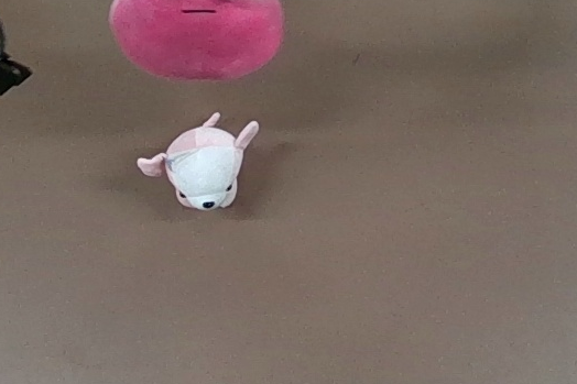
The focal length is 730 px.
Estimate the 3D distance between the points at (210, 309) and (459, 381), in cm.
36.5
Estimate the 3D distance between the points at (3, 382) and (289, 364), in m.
0.403
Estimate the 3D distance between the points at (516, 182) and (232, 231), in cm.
44.2
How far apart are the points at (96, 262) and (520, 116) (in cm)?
69.8
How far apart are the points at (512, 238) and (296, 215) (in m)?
0.324
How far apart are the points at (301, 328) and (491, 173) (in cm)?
37.9
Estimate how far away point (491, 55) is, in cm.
120.0
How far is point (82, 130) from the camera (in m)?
1.163
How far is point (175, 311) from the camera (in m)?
1.057
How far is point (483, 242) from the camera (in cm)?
108.1
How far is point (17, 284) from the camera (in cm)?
107.9
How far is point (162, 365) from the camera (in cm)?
103.1
